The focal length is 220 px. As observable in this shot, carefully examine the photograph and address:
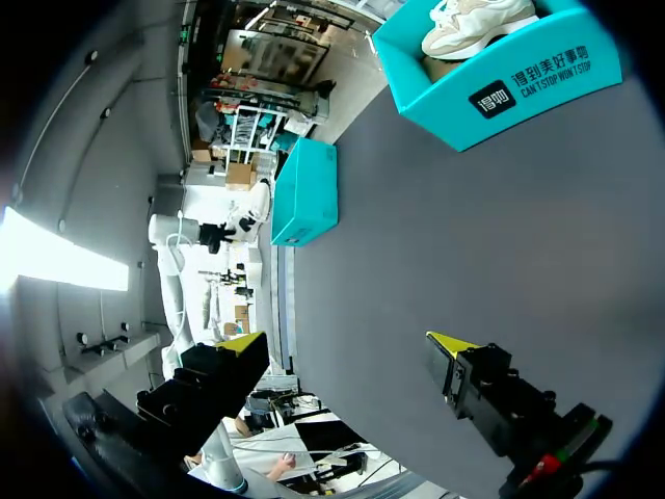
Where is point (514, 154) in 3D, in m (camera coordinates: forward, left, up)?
(0.215, -0.236, 0.143)

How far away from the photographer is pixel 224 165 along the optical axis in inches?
169.50

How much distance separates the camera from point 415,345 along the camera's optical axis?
37.3 cm

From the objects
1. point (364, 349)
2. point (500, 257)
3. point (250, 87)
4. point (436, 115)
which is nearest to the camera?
point (436, 115)

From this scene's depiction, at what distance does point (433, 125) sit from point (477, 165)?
0.316 feet

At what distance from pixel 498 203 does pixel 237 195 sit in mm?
5195

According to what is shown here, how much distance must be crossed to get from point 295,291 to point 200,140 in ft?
15.210

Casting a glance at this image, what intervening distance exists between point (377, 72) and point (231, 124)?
8.112 ft

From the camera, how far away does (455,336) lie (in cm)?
30.0

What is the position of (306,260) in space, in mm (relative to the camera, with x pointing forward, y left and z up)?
(905, 171, -18)

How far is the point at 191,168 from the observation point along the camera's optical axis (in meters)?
3.971

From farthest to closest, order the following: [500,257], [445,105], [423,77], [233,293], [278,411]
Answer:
[233,293] > [278,411] > [423,77] > [500,257] > [445,105]

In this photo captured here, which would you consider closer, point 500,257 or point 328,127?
point 500,257

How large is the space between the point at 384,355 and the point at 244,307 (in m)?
4.456

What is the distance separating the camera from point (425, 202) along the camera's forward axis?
14.63 inches

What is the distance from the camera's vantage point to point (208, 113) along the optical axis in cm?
225.8

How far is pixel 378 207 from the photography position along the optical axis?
0.492m

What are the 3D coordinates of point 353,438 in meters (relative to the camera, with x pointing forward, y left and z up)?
(1.017, -0.043, -1.141)

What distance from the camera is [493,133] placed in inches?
9.23

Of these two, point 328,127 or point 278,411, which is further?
point 328,127

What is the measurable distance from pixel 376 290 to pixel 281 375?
7.733 feet

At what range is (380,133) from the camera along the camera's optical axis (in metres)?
0.490

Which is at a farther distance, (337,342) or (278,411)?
(278,411)
